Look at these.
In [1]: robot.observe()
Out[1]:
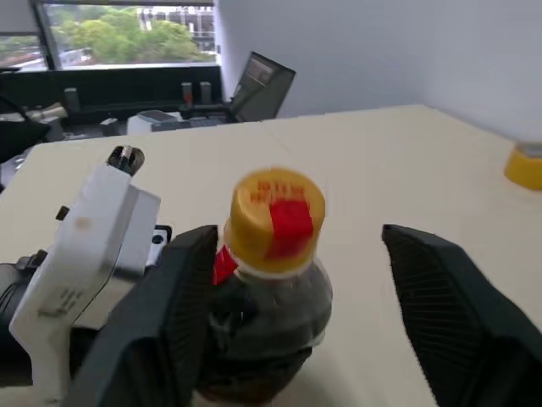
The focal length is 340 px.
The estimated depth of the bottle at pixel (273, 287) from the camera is 0.114 m.
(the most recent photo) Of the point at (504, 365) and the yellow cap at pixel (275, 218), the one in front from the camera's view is the point at (504, 365).
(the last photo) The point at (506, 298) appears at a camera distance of 0.066 m.
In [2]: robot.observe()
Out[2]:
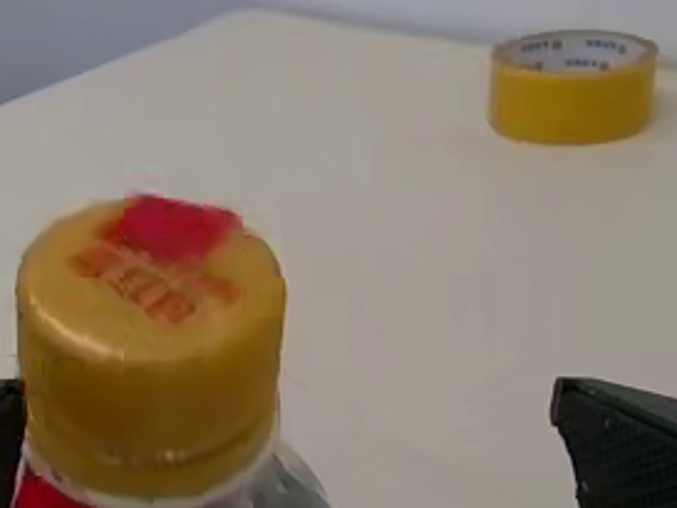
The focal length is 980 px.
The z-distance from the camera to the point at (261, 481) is 0.102 m.
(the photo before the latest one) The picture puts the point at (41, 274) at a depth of 0.098 m.
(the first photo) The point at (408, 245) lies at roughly 0.089 m from the camera.
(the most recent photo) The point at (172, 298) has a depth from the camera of 0.093 m.
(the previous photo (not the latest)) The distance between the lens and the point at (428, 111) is 0.759 m.
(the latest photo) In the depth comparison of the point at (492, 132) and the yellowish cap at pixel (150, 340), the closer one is the yellowish cap at pixel (150, 340).
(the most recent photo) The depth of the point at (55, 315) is 0.088 m.
